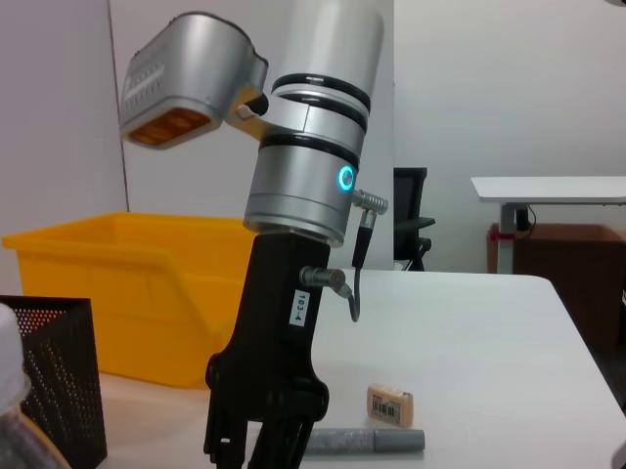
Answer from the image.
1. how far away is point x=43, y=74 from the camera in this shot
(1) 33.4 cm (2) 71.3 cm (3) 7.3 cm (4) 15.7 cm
(2) 71.3 cm
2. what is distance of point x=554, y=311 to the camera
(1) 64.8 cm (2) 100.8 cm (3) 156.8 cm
(1) 64.8 cm
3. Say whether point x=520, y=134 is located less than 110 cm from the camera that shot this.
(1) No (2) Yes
(1) No
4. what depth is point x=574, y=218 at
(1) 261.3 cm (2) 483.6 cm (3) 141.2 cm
(1) 261.3 cm
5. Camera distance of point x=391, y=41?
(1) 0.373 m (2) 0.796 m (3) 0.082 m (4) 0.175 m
(2) 0.796 m
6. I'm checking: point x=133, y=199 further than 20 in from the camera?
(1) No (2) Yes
(2) Yes
